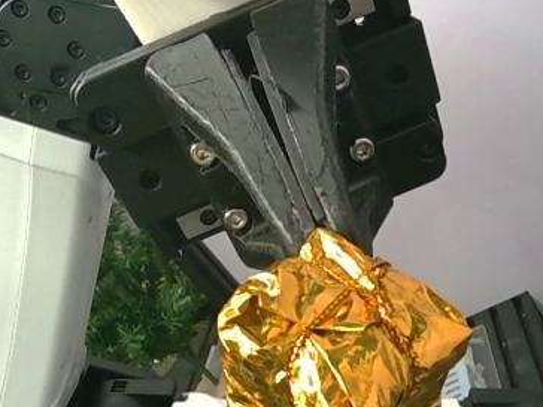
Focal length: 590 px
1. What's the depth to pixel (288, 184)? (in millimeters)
112 mm
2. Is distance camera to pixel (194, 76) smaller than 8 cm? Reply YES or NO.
NO
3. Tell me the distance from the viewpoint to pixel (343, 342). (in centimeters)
7.8 cm
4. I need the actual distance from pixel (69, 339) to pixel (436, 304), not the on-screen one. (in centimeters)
26.7 cm
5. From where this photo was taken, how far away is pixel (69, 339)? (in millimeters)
312 mm
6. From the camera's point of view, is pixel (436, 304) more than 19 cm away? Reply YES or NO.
NO
